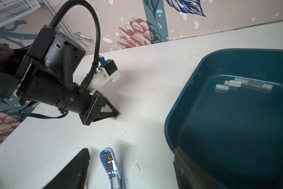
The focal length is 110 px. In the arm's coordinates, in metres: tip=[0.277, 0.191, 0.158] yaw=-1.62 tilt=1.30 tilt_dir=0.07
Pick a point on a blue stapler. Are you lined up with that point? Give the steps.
Blue stapler: pixel (110, 164)
Going straight down, the gripper lands at: (161, 182)
Gap right in the image ~ -0.091 m
Gap up in the image ~ 0.028 m
Image right, in the arm's axes = (cos(yaw), sin(yaw)) = (cos(-1.62), sin(-1.62)) = (-0.049, -0.999)
Image up, in the arm's axes = (-sin(yaw), cos(yaw)) = (0.999, -0.049)
Move = gap right * image right + gap up * image up = -0.091 * (-0.049, -0.999) + 0.028 * (0.999, -0.049) = (0.032, 0.090) m
Goal = tip + move = (0.277, 0.191) + (0.032, 0.090) = (0.309, 0.281) m
Length of the move = sqrt(0.032**2 + 0.090**2) = 0.096 m
Lined up (within 0.02 m)? 0.096 >= 0.02, so no
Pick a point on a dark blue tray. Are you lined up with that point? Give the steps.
Dark blue tray: pixel (194, 100)
Going straight down, the gripper lands at: (161, 182)
Gap right in the image ~ 0.106 m
Gap up in the image ~ 0.132 m
Image right, in the arm's axes = (cos(yaw), sin(yaw)) = (cos(-1.62), sin(-1.62)) = (-0.049, -0.999)
Image up, in the arm's axes = (-sin(yaw), cos(yaw)) = (0.999, -0.049)
Move = gap right * image right + gap up * image up = 0.106 * (-0.049, -0.999) + 0.132 * (0.999, -0.049) = (0.127, -0.112) m
Goal = tip + move = (0.277, 0.191) + (0.127, -0.112) = (0.404, 0.079) m
Length of the move = sqrt(0.127**2 + (-0.112)**2) = 0.169 m
Lined up (within 0.02 m)? 0.169 >= 0.02, so no
